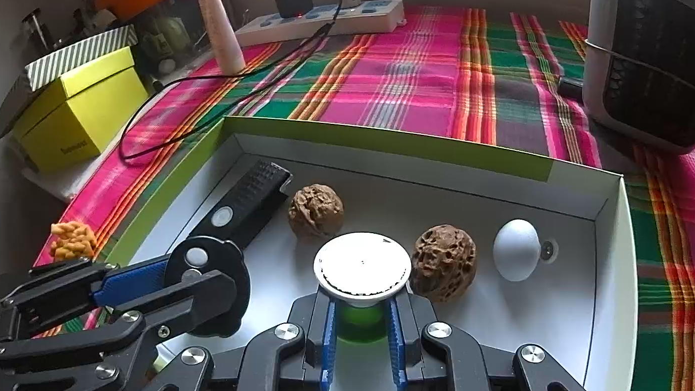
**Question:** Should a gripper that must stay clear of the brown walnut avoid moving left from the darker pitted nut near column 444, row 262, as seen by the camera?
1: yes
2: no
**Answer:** 1: yes

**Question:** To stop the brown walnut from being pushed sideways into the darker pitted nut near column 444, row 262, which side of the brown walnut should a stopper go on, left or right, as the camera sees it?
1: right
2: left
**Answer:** 1: right

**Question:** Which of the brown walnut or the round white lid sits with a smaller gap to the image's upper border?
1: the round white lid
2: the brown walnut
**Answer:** 2: the brown walnut

